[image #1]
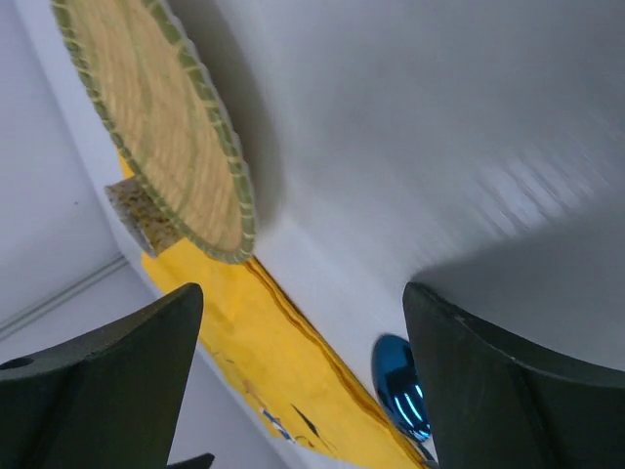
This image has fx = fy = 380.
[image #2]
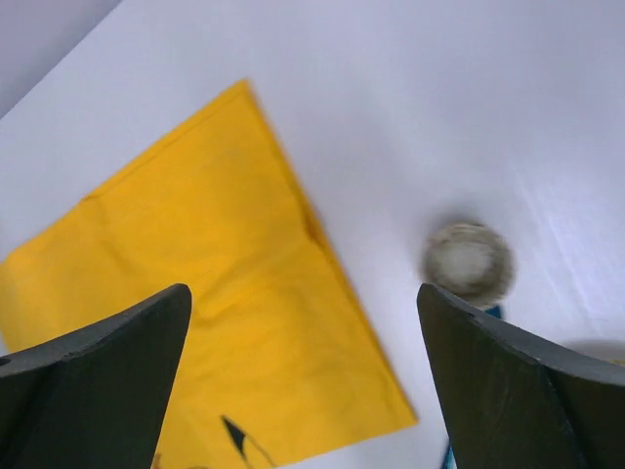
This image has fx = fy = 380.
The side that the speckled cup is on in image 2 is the right.
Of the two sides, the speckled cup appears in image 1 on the left.
